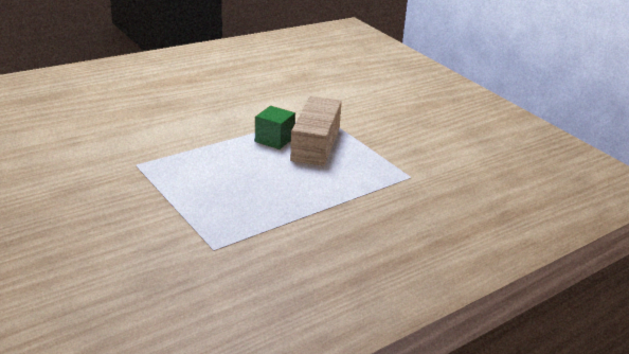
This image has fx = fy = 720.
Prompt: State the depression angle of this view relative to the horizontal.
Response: 32°

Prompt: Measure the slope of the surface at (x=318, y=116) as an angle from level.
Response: 0°

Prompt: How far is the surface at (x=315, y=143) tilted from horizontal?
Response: 90°

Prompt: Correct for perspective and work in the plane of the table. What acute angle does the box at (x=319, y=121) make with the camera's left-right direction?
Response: 78°

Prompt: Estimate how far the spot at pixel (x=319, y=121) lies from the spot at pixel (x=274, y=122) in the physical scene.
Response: 58 mm

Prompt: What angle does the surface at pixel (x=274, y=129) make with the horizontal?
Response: 90°

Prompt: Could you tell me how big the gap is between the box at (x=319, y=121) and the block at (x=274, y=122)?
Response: 9 mm

